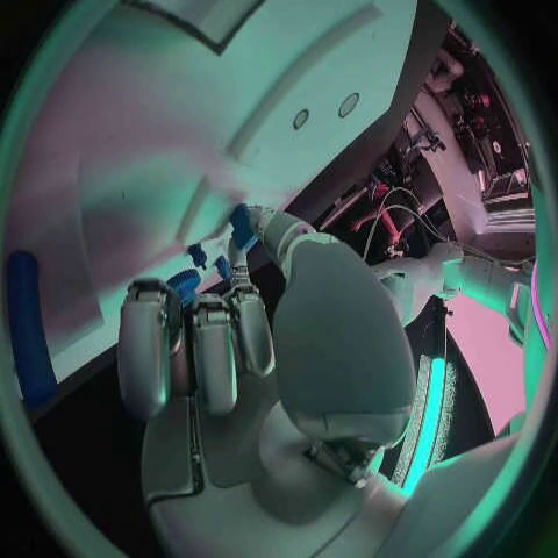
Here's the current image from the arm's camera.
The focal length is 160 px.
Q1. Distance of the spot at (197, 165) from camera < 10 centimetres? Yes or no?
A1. yes

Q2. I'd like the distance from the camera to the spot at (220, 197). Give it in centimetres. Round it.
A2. approximately 10 centimetres

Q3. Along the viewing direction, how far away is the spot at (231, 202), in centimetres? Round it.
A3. approximately 11 centimetres

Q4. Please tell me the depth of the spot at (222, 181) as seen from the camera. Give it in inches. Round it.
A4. approximately 3 inches

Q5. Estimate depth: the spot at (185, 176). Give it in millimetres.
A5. approximately 67 millimetres

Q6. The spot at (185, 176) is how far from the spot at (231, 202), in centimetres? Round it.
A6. approximately 5 centimetres

